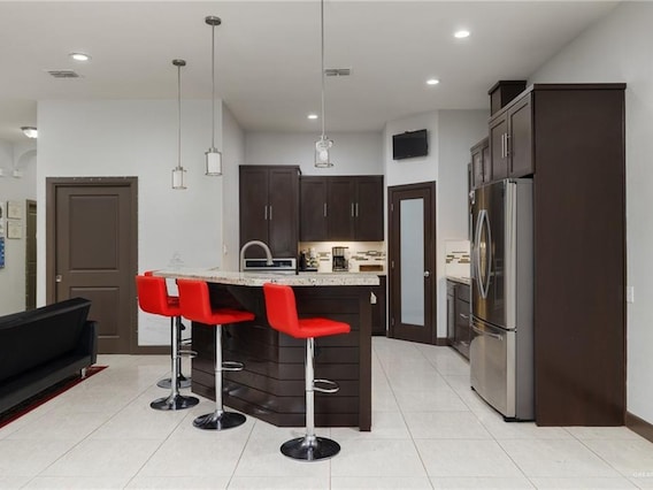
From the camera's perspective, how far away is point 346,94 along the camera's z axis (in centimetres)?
583

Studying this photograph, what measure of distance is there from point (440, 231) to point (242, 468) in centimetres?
440

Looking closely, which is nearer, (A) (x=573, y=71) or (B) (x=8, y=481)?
(B) (x=8, y=481)

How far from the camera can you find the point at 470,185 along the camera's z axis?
637 cm

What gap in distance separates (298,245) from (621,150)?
4.70 meters

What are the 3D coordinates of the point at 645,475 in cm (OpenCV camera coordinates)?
(189, 136, 281)

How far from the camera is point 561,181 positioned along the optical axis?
3582 millimetres

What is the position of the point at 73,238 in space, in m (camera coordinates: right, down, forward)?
(-3.21, -0.08, 6.09)

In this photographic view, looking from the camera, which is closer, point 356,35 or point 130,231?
point 356,35

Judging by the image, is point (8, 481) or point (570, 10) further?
point (570, 10)

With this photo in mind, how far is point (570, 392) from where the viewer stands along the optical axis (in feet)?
11.7

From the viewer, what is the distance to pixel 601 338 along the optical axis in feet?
11.7

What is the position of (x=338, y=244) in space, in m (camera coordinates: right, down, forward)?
(0.20, -0.01, 7.83)

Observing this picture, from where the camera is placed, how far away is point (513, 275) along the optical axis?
3.64 metres

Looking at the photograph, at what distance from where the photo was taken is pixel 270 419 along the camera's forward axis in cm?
364

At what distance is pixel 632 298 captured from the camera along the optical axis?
345 centimetres

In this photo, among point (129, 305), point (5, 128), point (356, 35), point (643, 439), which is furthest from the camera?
point (5, 128)

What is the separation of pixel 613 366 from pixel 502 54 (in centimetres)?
297

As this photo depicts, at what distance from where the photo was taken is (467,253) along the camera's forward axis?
21.3 feet

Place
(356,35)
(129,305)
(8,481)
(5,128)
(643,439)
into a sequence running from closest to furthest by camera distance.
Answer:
(8,481) → (643,439) → (356,35) → (129,305) → (5,128)

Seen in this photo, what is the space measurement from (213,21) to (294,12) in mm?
693

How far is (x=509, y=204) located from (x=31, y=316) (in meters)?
3.90

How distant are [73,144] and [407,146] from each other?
4.37 metres
